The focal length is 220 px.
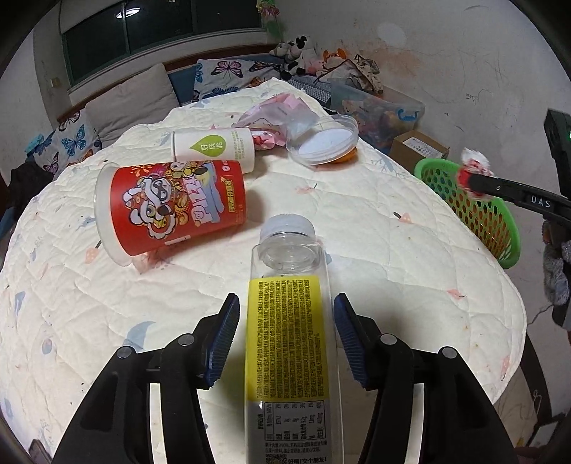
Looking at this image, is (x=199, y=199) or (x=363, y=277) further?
(x=363, y=277)

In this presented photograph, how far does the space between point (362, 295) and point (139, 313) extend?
17.8 centimetres

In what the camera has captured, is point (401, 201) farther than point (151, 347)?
Yes

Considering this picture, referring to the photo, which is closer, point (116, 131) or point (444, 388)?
point (444, 388)

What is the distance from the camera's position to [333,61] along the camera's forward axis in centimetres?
97.3

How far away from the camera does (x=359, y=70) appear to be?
865 mm

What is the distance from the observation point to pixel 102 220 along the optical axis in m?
0.11

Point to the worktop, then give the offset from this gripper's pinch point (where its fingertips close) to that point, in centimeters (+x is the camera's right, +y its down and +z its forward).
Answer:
[393, 264], offset (9.4, -1.6, 4.4)

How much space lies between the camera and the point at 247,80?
113.9 cm

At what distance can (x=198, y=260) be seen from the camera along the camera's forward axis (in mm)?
175

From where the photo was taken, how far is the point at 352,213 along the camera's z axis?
20.9 centimetres

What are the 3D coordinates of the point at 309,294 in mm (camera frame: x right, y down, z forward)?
(12, 26, 106)

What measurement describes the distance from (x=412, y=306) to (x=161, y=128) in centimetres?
50.8

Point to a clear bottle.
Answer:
(289, 321)

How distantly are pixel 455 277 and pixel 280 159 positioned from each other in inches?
9.48

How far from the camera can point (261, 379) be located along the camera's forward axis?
8.0 cm

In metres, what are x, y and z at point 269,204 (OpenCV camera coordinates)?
(-0.015, -0.039, 0.215)

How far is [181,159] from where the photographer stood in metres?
0.18

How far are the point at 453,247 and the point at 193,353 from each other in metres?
0.25

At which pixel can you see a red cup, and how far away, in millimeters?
(175,207), 139 millimeters
